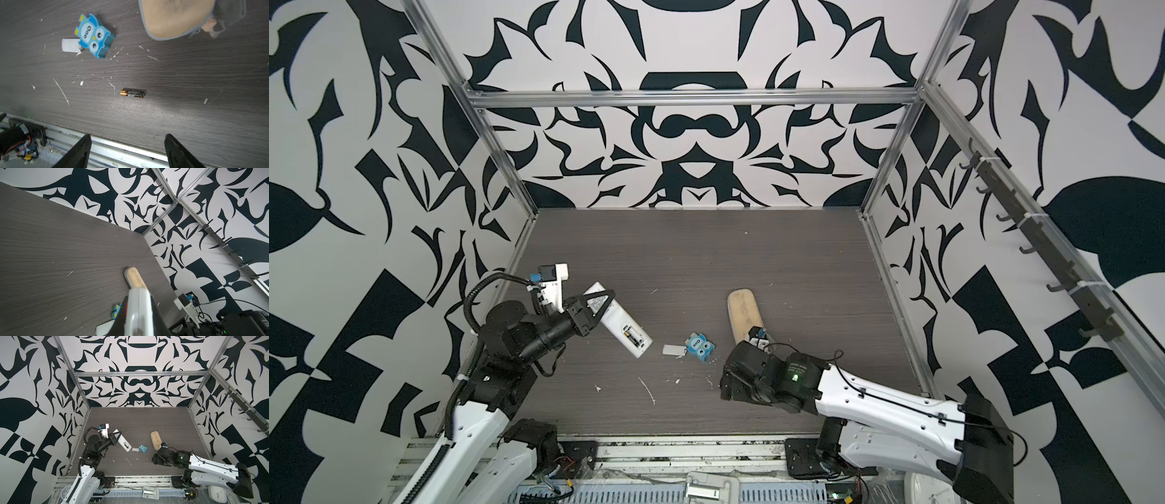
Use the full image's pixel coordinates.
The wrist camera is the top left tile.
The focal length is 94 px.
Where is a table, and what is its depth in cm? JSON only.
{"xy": [189, 116], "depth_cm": 14.7}
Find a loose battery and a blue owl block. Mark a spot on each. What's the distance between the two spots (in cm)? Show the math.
Loose battery: pixel (132, 93), depth ≈ 16.5 cm
Blue owl block: pixel (94, 36), depth ≈ 16.3 cm
Offset across the image ≈ 11.3 cm
Depth offset = 16.5 − 16.3 = 0.2 cm
Straight-line distance = √(offset across the image² + depth offset²) = √(11.3² + 0.2²) = 11.3 cm
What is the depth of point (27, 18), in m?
0.244
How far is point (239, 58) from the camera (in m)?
0.117
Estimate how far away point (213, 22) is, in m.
0.100
